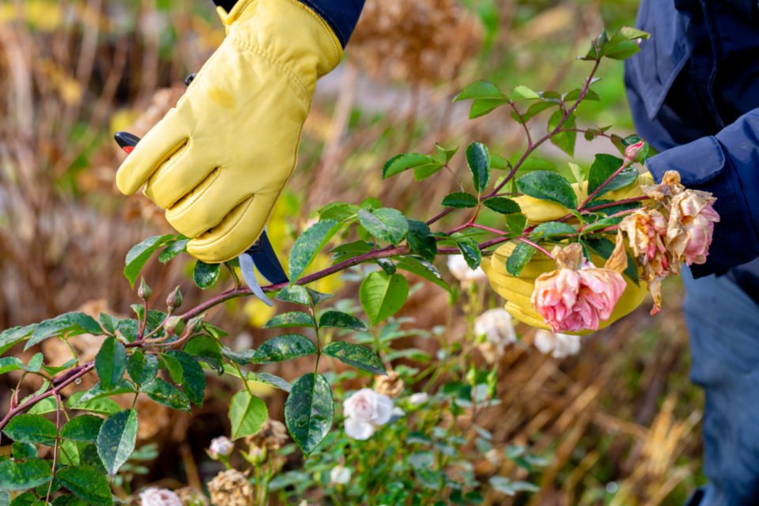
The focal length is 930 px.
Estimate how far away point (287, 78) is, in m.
0.83
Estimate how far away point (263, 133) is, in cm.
81.4
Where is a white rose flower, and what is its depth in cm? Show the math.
Position in the image: (366, 413)
Edges: (345, 432), (386, 395)
Size in pixels = sqrt((386 - 345)**2 + (432 - 395)**2) = 55 px
Physical size ~ 5.1 cm
Distance = focal length * physical size / size in pixels = 930 * 5.1 / 55 = 86.2 cm
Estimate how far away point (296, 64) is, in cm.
83.1
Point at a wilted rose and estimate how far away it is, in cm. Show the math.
Position in the image: (576, 292)
Edges: (532, 301), (624, 282)
Size in pixels = sqrt((624 - 532)**2 + (301 - 282)**2) = 94 px
Physical size ~ 6.7 cm
Distance = focal length * physical size / size in pixels = 930 * 6.7 / 94 = 66.3 cm
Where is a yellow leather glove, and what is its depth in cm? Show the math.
Position in the image: (527, 285)
Edges: (485, 273), (640, 304)
Size in pixels = sqrt((640 - 485)**2 + (304 - 273)**2) = 158 px
Physical size ~ 14.1 cm
Distance = focal length * physical size / size in pixels = 930 * 14.1 / 158 = 83.0 cm
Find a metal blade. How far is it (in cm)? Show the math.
Position in the image: (267, 260)
Edges: (257, 240), (279, 283)
Size in pixels = sqrt((279 - 257)**2 + (283 - 240)**2) = 48 px
Physical size ~ 4.3 cm
Distance = focal length * physical size / size in pixels = 930 * 4.3 / 48 = 83.3 cm
